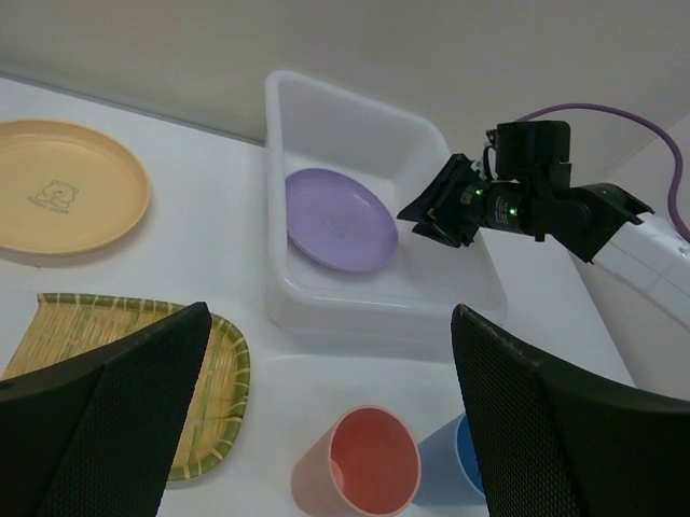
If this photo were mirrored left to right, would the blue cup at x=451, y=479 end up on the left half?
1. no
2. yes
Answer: 2. yes
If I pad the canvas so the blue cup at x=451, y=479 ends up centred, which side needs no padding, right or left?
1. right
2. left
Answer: 2. left
